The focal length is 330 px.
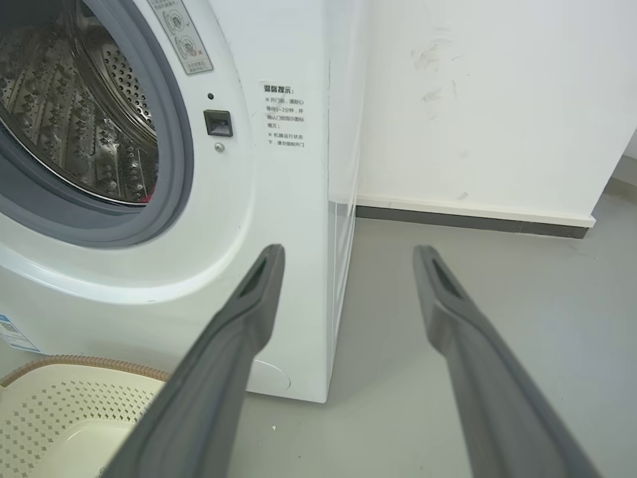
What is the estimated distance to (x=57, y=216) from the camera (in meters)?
0.43

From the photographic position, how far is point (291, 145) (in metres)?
0.27

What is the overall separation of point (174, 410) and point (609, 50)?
3.130 feet

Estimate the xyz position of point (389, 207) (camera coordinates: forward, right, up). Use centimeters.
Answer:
(97.7, 21.7, 9.7)

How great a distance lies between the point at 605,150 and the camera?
74.1 centimetres

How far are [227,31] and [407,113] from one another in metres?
0.66

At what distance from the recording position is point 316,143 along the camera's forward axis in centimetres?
26.8

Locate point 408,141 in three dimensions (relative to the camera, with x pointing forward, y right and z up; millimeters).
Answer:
(844, 237, 260)

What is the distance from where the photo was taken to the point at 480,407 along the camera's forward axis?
2.56 inches

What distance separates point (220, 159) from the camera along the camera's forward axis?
1.043 feet

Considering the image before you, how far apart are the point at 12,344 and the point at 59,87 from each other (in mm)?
477

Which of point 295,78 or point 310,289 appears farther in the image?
point 310,289

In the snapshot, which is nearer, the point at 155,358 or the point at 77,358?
the point at 77,358

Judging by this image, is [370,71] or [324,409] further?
[370,71]

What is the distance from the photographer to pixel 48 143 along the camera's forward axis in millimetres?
520

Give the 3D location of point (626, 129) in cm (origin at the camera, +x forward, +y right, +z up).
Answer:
(70.1, 73.2, 26.2)

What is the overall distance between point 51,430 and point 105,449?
8.8 cm

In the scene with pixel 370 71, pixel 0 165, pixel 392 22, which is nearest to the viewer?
pixel 0 165

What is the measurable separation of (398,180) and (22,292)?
0.82 m

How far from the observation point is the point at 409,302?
75.2 centimetres

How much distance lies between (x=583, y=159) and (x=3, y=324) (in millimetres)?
1278

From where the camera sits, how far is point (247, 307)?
0.09 metres

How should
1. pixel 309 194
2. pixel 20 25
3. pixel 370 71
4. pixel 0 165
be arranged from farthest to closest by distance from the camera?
pixel 370 71 > pixel 20 25 > pixel 0 165 > pixel 309 194
